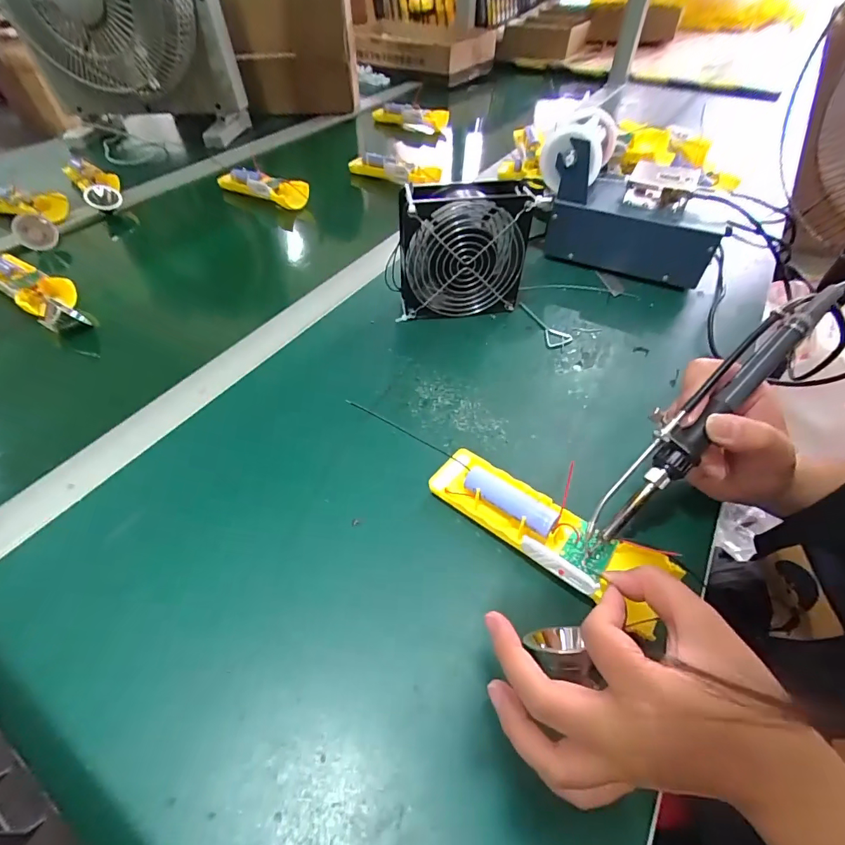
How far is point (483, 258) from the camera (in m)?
0.418
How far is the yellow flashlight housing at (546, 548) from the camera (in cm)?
28.8
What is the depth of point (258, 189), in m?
0.650
